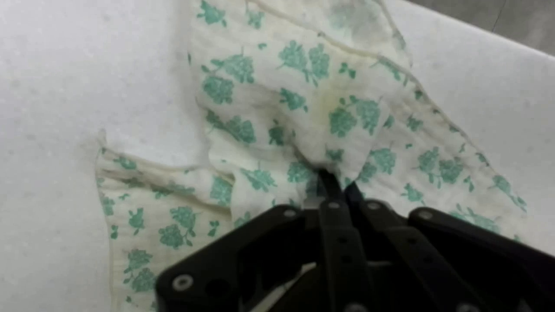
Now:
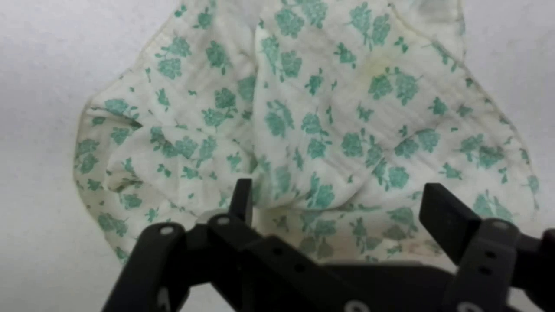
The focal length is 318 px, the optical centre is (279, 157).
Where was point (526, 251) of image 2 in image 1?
on the gripper
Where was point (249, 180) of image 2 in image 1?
moved
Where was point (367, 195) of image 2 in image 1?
out of view
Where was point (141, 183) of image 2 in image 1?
out of view
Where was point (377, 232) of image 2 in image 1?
out of view
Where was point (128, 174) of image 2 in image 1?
out of view
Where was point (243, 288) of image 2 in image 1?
on the gripper
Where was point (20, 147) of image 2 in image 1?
out of view
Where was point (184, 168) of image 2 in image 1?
out of view
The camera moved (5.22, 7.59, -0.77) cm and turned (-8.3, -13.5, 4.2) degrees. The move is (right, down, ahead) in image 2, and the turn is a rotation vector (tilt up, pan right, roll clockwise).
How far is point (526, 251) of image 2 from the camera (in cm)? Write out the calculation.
Same point in image 1: it moves with the camera, so can't triangulate
Estimated depth ~ 11.2 cm
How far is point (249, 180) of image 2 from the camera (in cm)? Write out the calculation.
Same point in image 1: it moved, so can't triangulate
Estimated depth ~ 15.2 cm
